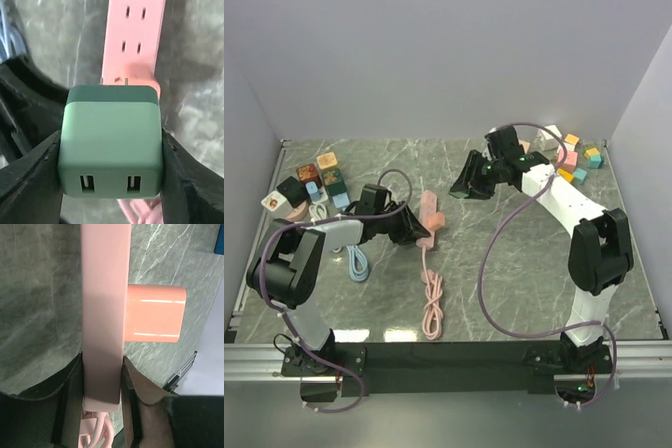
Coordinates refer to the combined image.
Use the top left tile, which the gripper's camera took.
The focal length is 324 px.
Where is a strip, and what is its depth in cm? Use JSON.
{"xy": [139, 2], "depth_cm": 24.3}
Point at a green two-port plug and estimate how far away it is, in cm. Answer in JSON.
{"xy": [110, 150], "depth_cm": 12.1}
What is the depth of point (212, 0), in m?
0.254
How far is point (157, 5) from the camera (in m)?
0.243
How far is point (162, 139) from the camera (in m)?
0.132
